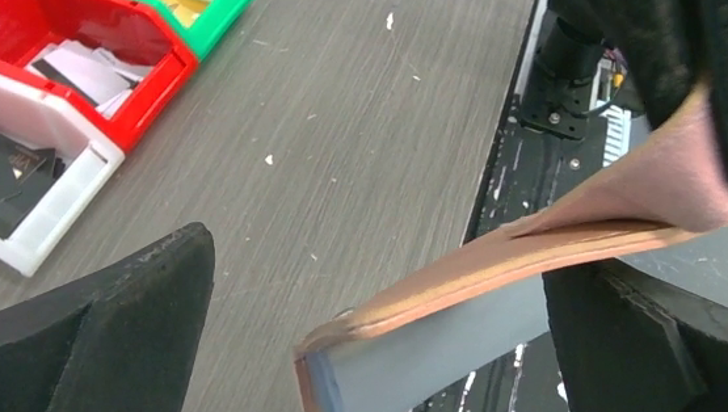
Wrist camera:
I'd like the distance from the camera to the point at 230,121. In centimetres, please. Roughly 54.4 centimeters.
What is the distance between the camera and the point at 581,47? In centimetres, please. Roughly 55.9 centimeters.
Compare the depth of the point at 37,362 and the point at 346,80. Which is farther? The point at 346,80.
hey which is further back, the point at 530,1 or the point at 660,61 The point at 530,1.
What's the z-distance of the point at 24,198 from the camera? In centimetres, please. Roughly 46.7 centimeters.
